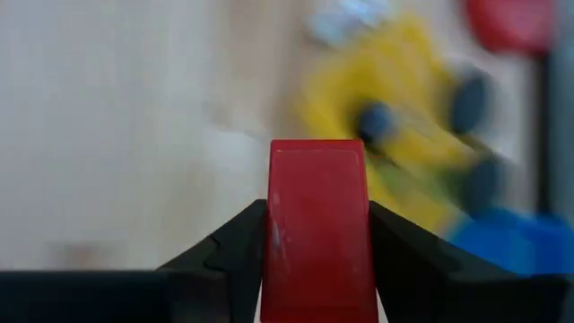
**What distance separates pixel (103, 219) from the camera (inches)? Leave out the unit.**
7.2

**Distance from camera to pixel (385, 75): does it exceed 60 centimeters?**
no

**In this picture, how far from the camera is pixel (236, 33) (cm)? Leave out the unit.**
21.9

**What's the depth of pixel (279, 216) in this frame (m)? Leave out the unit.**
0.090

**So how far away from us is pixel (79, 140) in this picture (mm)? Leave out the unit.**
178

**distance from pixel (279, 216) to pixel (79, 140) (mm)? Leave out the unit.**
157

